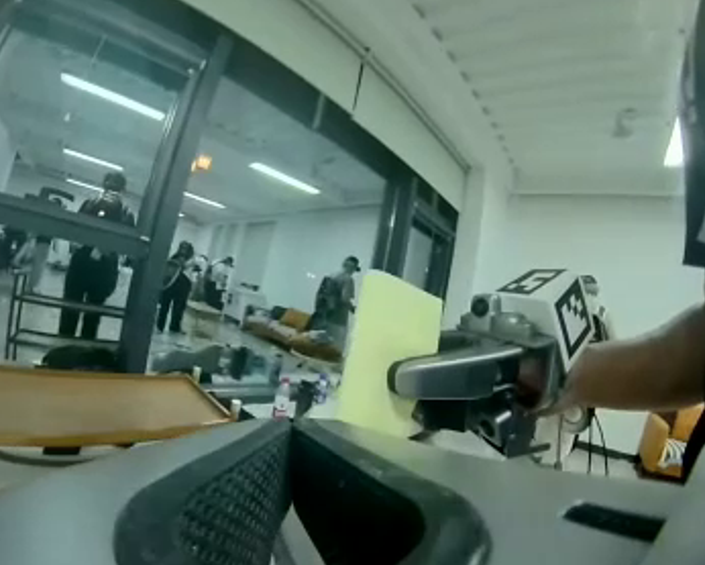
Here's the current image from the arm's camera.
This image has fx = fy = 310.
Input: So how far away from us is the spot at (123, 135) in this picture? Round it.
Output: 95 cm
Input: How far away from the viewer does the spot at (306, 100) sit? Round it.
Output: 168 cm
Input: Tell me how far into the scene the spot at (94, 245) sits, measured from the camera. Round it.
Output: 83 cm
